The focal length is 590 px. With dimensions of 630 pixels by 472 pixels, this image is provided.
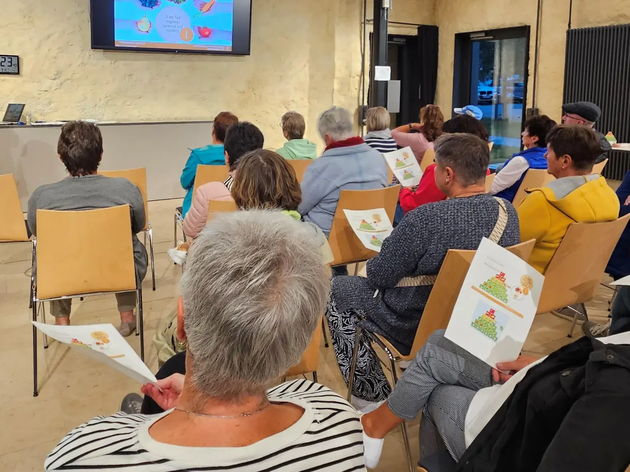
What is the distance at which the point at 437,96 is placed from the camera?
9.75m

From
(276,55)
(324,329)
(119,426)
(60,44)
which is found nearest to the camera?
(119,426)

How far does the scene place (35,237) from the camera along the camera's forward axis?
105 inches

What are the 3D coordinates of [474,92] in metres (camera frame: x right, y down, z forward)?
(2.54, -2.29, 9.30)

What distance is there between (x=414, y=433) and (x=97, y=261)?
159cm

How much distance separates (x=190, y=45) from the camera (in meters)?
7.65

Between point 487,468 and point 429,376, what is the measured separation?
19.0 inches

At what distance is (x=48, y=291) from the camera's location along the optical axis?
8.72ft

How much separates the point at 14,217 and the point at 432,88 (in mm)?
7529

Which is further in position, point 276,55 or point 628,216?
point 276,55

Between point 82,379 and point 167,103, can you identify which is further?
point 167,103

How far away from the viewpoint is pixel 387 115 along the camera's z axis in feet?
16.8

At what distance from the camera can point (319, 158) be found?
3.48m

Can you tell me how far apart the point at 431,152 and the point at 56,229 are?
10.4 ft

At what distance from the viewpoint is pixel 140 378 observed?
4.74ft

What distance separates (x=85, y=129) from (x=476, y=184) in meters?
1.93

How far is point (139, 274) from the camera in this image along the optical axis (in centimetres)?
306

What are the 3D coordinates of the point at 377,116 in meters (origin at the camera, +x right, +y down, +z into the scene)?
(0.53, -1.01, 4.96)

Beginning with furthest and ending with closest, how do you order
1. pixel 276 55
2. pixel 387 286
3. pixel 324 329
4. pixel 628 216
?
pixel 276 55 > pixel 324 329 > pixel 628 216 > pixel 387 286

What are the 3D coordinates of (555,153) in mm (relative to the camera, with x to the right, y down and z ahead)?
(1201, -413, 2907)

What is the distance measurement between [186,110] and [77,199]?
5.24m

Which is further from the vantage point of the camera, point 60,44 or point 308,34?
point 308,34

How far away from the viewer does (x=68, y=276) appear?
8.79ft
